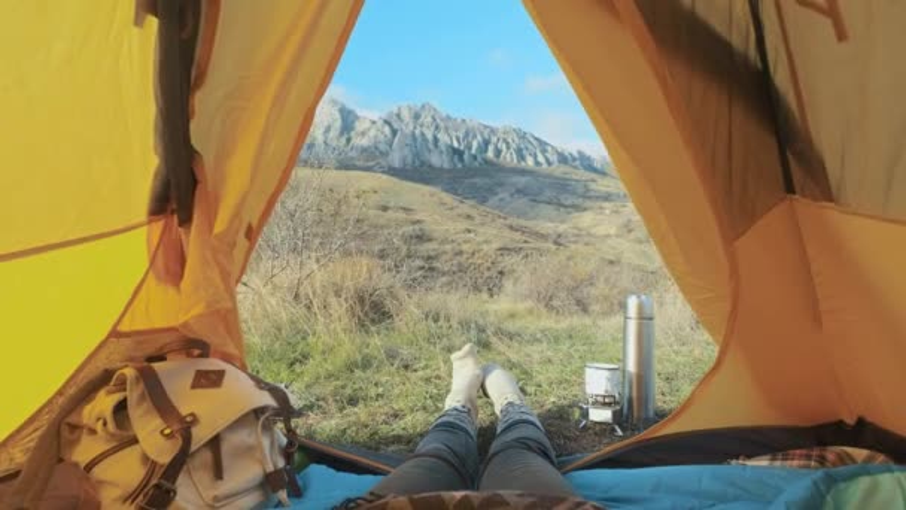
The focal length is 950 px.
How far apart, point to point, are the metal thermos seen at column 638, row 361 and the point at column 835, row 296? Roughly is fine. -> about 51 cm
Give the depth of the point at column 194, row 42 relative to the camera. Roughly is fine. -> about 172 cm
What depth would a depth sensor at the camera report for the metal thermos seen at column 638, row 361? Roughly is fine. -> about 221 cm
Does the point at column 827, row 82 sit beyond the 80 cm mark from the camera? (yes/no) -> yes
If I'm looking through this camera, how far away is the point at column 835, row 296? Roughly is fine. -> about 185 cm
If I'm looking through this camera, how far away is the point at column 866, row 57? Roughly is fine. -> about 164 cm
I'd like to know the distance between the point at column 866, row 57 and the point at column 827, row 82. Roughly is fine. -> about 9 cm
